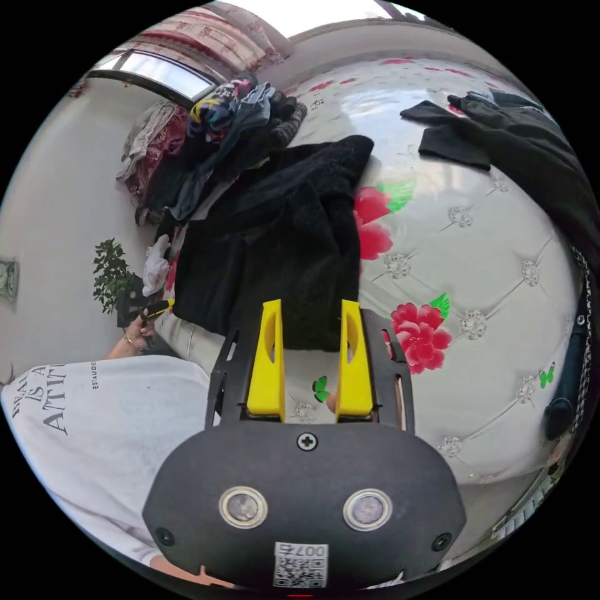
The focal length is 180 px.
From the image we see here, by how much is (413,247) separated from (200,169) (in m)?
0.809

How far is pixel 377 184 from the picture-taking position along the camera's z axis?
257 millimetres

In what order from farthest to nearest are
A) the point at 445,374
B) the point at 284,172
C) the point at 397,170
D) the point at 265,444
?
the point at 284,172 → the point at 397,170 → the point at 445,374 → the point at 265,444

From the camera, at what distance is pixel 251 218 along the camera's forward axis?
41.0cm

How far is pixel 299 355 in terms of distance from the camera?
0.278 meters

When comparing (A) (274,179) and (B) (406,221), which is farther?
(A) (274,179)

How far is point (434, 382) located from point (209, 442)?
0.240 m

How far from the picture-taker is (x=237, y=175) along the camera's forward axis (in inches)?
23.52

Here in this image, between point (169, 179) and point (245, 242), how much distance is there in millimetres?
685

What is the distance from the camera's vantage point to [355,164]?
0.818ft

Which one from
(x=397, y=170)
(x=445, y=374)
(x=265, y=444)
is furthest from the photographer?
(x=397, y=170)

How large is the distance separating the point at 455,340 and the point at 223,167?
89.4 centimetres

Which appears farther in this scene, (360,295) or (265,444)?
(360,295)

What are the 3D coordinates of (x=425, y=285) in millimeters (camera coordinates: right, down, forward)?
(168, -25, 197)

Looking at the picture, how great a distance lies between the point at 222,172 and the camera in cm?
59.3

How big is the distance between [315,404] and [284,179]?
488mm

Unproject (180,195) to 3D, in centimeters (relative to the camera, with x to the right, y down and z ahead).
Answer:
(-60.8, -56.4, 68.5)

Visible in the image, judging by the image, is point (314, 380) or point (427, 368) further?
point (314, 380)

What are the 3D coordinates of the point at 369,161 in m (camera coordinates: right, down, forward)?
(0.146, -0.294, 0.274)

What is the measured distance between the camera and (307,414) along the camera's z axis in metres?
0.249

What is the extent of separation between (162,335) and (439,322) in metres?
0.999

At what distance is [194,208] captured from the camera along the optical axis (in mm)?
762

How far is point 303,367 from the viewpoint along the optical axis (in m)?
0.270
